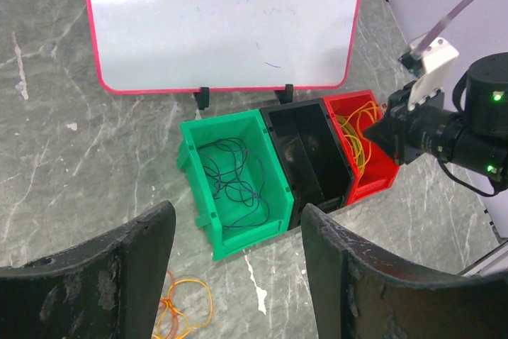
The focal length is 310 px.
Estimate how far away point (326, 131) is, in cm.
49.2
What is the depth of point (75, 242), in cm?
37.6
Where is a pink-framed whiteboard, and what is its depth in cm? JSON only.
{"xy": [176, 45], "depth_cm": 43.6}
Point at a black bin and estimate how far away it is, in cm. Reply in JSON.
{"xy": [307, 145], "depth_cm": 54.2}
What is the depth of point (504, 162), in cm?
30.7
